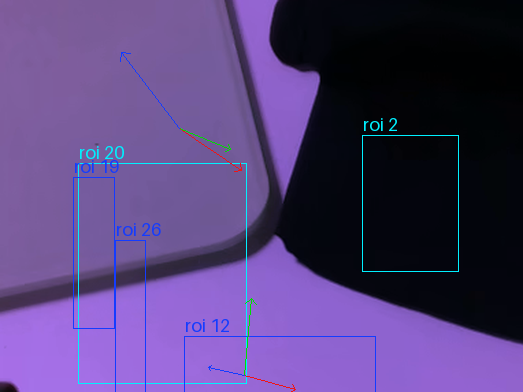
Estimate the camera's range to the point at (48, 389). 37.9 cm
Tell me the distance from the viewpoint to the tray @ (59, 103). 44.9 cm
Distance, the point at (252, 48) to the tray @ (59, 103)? 10.6 cm
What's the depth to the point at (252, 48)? 46.5 cm
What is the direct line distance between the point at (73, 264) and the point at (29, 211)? 3.8 cm
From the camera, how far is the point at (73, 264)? 40.2 cm
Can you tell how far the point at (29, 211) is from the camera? 41.8 cm
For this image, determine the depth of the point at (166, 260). 40.1 cm
